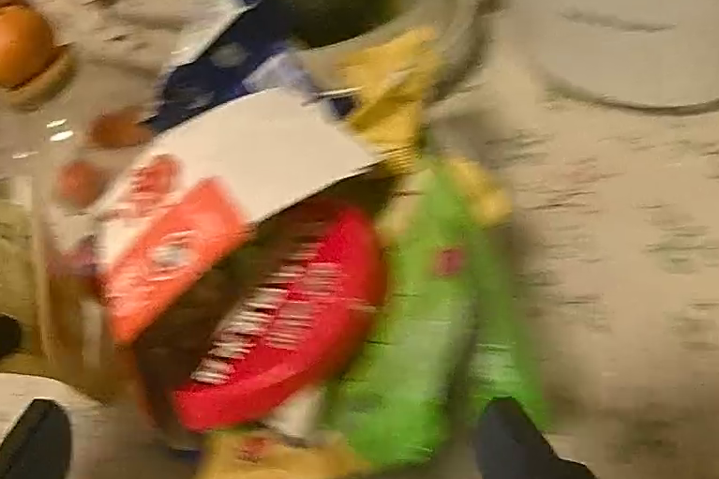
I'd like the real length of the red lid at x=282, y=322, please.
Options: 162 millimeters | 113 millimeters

113 millimeters

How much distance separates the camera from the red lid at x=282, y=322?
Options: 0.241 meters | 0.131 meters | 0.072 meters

0.241 meters

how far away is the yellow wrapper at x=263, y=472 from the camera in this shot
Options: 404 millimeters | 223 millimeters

223 millimeters

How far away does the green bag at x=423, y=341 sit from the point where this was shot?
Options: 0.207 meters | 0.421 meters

0.207 meters

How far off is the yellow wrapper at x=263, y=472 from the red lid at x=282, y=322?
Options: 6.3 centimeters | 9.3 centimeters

6.3 centimeters

